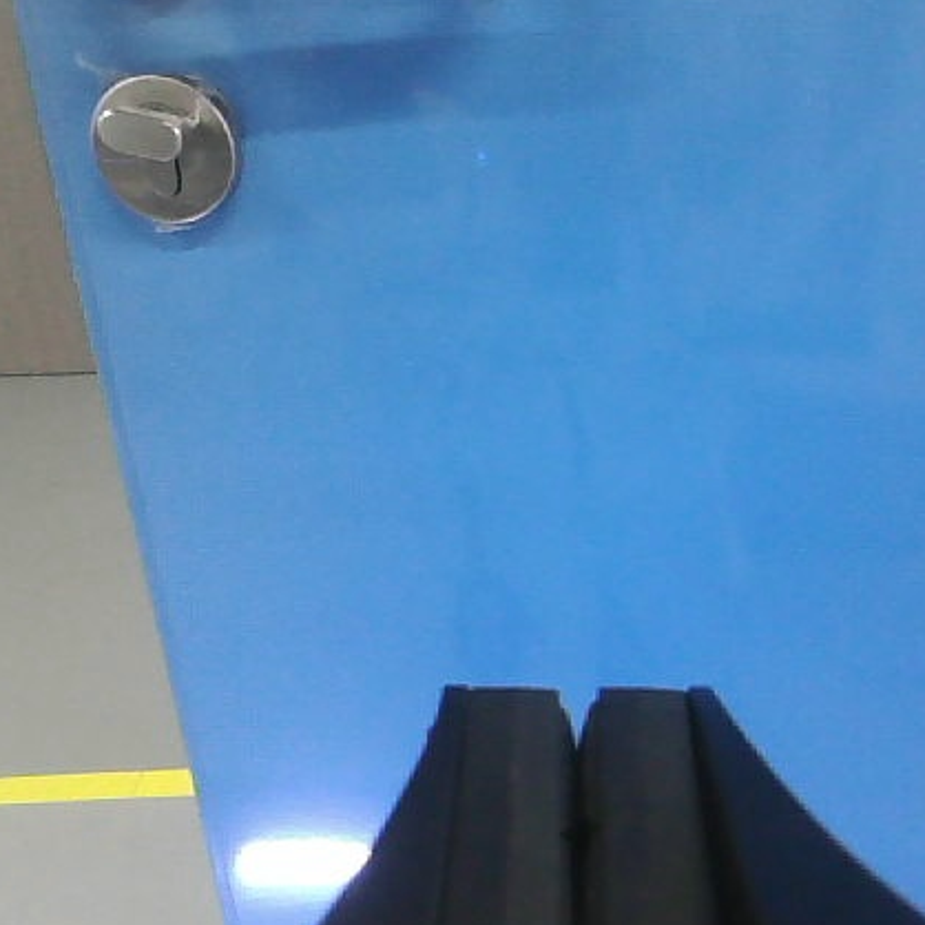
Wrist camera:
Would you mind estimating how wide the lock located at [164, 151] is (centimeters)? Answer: about 4.9 centimeters
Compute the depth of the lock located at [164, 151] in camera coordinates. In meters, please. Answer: about 0.388 meters
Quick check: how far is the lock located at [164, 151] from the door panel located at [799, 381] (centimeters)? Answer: about 25.1 centimeters
